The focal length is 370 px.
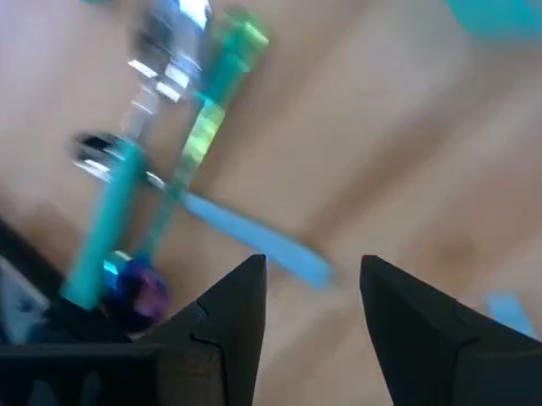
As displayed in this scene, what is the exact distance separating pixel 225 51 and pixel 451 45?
0.360 ft

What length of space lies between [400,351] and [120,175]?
179mm

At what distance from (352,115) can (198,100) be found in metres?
0.08

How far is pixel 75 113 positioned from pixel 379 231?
18.7 cm

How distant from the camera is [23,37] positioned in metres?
0.21

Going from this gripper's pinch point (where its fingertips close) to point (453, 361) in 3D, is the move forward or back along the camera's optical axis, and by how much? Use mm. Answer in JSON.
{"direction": "back", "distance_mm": 51}

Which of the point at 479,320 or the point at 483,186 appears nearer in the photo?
the point at 479,320

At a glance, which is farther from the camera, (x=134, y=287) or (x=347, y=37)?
(x=134, y=287)

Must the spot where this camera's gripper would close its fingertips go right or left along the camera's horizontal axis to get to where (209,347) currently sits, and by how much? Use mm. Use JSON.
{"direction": "left", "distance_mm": 23}

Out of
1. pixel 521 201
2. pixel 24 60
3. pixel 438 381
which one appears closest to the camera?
pixel 438 381

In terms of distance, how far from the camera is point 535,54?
161 millimetres

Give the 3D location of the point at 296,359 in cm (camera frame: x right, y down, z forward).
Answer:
(1.6, 9.5, 22.0)

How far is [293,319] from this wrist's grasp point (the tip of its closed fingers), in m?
0.12

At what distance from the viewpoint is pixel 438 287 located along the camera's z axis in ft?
0.63

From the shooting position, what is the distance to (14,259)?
227 mm

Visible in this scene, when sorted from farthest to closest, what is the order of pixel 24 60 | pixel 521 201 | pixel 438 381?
pixel 24 60
pixel 521 201
pixel 438 381

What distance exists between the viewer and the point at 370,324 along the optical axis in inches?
3.73

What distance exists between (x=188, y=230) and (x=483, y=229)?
0.528ft

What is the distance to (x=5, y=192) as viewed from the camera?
0.24 m

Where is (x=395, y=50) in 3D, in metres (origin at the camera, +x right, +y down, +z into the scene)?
(0.060, -0.073, 0.173)

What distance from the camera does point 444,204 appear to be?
0.18m

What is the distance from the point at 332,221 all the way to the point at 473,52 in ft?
0.34

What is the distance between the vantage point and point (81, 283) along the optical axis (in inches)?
8.65

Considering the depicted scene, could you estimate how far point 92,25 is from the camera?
20.2cm

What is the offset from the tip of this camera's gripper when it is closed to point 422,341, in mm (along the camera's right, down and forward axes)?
(16, 6, -41)

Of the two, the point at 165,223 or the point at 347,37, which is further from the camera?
the point at 165,223

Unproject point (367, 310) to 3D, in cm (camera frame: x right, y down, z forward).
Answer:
(2.6, 2.9, 9.7)
